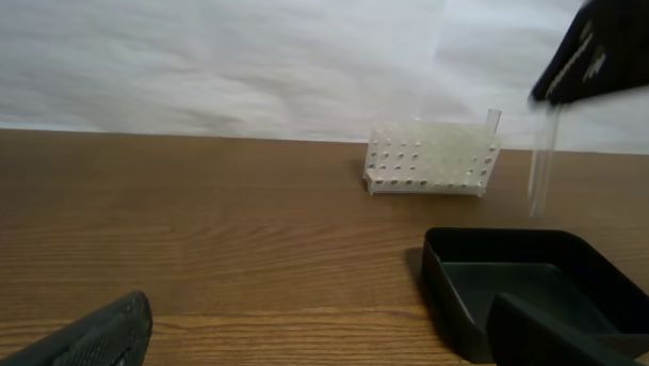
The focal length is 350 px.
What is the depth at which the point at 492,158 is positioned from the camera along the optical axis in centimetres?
49.7

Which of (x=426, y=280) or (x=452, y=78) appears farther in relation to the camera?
(x=452, y=78)

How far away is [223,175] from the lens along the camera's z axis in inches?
19.79

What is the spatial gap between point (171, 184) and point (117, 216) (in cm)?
8.8

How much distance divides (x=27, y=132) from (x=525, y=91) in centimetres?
88.6

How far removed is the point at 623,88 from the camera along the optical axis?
235 mm

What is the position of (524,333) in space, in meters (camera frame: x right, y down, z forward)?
(0.045, 0.034, 0.078)

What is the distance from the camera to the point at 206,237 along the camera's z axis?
15.00 inches

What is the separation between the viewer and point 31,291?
0.293 m

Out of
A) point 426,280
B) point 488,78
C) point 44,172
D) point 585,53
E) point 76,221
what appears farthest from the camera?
point 488,78

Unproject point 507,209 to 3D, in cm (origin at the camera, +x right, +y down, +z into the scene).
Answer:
(26.5, 3.9, 50.2)

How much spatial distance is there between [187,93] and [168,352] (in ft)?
1.439

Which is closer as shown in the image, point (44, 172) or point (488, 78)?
point (44, 172)

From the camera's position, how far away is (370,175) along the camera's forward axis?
49.4cm

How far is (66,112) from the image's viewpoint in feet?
1.856

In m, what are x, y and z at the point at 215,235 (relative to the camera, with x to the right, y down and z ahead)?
(-0.123, 0.059, 0.387)

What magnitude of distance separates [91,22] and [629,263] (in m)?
0.796

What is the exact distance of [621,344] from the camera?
0.909 ft

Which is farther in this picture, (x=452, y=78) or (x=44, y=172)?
(x=452, y=78)

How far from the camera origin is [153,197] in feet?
1.428

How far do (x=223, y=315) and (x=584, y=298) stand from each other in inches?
14.27

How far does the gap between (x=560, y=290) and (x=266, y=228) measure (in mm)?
324

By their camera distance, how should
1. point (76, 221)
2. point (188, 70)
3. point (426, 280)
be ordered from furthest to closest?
point (188, 70)
point (76, 221)
point (426, 280)
